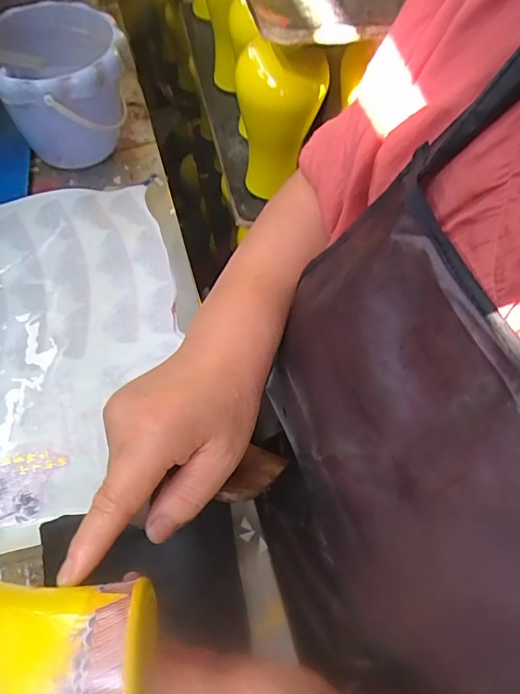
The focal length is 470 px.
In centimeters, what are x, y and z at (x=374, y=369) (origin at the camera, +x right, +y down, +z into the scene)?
(5.6, 1.3, 23.7)

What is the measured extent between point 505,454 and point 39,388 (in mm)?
386

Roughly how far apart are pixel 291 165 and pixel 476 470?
507mm

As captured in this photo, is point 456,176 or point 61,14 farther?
point 61,14

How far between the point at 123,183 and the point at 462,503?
52.3 cm

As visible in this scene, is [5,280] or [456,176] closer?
[456,176]

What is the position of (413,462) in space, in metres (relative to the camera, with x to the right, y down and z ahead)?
(0.071, 0.056, 0.221)

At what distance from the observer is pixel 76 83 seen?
48.7cm

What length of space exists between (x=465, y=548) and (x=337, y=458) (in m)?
0.07

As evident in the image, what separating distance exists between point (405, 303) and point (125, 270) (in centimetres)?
35.1

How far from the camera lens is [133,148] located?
616 millimetres

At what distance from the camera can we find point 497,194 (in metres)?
0.21

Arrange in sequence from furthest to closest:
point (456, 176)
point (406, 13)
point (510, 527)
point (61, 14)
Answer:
point (61, 14) > point (406, 13) > point (456, 176) > point (510, 527)

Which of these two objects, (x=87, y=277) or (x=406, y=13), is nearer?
(x=406, y=13)

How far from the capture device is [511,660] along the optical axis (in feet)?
0.67

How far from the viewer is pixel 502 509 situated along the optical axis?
0.19m

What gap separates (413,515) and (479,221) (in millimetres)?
135

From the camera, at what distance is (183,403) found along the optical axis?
9.13 inches

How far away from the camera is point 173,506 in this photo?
0.763 ft

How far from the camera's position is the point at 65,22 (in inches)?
21.75

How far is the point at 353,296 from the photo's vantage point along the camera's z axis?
24.9 cm

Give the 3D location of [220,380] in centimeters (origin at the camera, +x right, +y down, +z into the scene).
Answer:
(-2.2, 2.0, 25.3)

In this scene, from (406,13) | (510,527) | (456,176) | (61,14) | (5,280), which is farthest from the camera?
(61,14)
